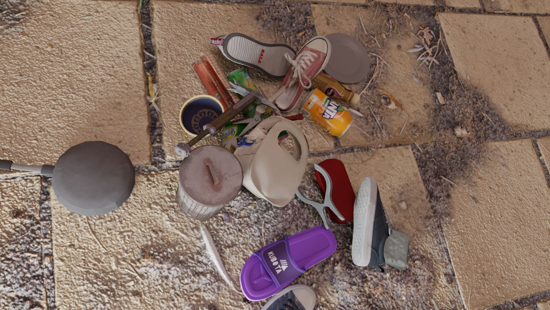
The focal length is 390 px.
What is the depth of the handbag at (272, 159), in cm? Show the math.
Edge pixels: (275, 115), (275, 206)
Actual span across the view ≈ 22.2 cm
Span in pixels = 206 - 115 = 91 px
Depth = focal length × actual span / span in pixels = 390 × 22.2 / 91 = 95.1 cm
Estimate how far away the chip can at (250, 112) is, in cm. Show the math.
Edge pixels: (227, 75), (258, 122)
Actual span across the view ≈ 15.0 cm
Span in pixels = √((258 - 227)² + (122 - 75)²) = 56 px
Depth = focal length × actual span / span in pixels = 390 × 15.0 / 56 = 104.5 cm
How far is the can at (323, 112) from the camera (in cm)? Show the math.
Edge pixels: (305, 99), (348, 129)
Actual span across the view ≈ 14.6 cm
Span in pixels = √((348 - 305)² + (129 - 99)²) = 52 px
Depth = focal length × actual span / span in pixels = 390 × 14.6 / 52 = 109.5 cm
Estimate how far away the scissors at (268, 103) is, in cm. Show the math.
Edge pixels: (229, 89), (303, 118)
Actual span across the view ≈ 20.3 cm
Span in pixels = √((303 - 229)² + (118 - 89)²) = 79 px
Depth = focal length × actual span / span in pixels = 390 × 20.3 / 79 = 100.2 cm
